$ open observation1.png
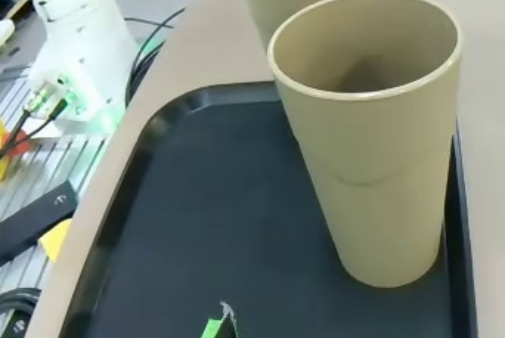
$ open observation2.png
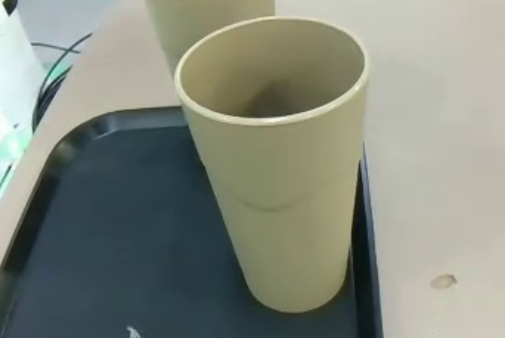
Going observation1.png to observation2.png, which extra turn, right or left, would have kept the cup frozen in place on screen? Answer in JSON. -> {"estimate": "left"}
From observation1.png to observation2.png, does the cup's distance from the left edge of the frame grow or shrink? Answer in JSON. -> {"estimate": "shrink"}
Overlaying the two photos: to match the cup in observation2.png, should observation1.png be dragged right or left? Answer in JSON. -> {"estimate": "left"}
